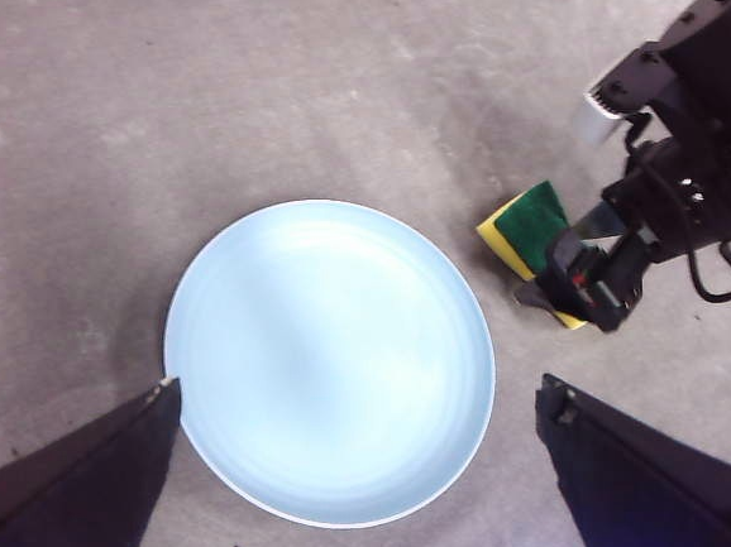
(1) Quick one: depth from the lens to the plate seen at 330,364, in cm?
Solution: approx. 35.9 centimetres
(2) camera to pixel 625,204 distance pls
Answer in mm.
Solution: approx. 344 millimetres
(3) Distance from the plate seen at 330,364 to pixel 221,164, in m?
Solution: approx. 0.163 metres
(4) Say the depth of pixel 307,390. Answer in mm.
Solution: approx. 347 millimetres
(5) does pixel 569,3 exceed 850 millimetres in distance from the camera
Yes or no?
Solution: no
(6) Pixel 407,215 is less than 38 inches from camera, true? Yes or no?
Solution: yes
